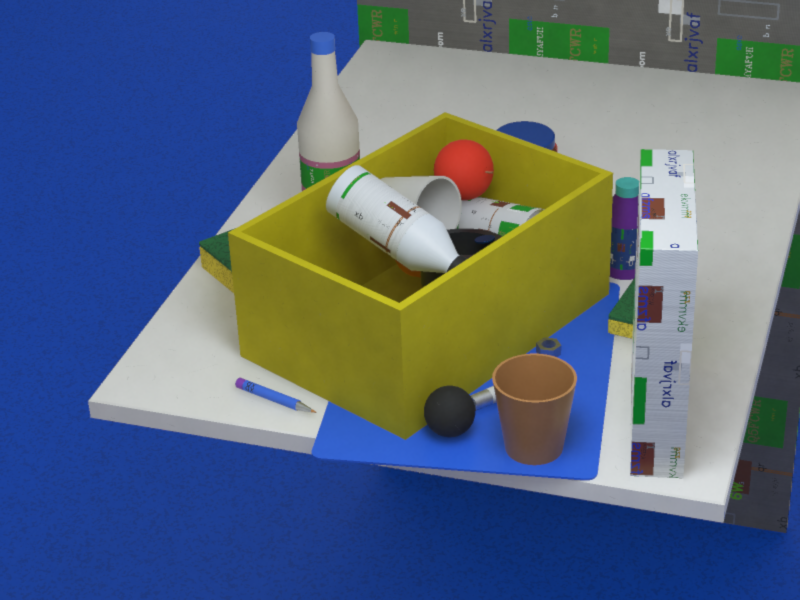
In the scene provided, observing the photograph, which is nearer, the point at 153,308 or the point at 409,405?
the point at 409,405

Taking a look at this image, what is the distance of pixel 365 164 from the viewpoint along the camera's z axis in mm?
2136

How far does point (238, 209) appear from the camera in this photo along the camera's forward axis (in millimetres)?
2398

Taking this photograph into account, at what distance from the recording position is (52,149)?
4444 mm

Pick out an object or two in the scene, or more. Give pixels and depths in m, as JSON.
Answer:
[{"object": "bottle", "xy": [624, 229], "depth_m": 2.174}, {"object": "cup", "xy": [534, 421], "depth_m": 1.859}]

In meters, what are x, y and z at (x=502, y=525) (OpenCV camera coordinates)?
(0.183, 0.402, 3.162)

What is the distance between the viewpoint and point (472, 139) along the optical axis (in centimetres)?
221.2

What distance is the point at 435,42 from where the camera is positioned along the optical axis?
2.812 m

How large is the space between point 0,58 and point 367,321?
3.271 meters

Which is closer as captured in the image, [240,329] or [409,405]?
[409,405]

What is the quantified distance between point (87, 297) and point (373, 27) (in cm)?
127.8

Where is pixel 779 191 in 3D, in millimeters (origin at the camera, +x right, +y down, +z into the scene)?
(511, -146, 2388)

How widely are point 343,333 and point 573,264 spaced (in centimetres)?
31.8

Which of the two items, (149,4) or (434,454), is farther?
(149,4)

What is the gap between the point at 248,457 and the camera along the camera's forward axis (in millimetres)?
3355

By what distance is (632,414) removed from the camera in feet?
6.118

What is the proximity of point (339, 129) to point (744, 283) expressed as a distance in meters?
0.536

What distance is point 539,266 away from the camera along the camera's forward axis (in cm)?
203.7
